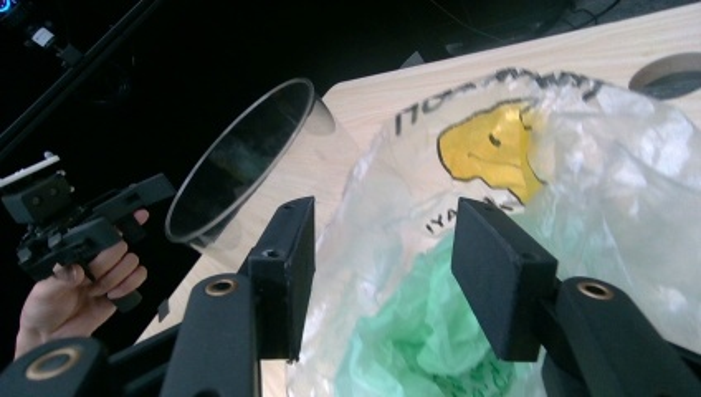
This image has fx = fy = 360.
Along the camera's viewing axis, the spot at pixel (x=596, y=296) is 6.5 cm out.
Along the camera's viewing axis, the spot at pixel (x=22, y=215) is 31.9 cm out.
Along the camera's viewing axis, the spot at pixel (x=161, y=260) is 112.3 cm out.
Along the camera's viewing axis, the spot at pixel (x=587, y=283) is 6.9 cm out.
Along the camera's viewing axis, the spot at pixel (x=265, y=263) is 7.3 cm out.
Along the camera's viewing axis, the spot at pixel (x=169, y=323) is 53.8 cm out.
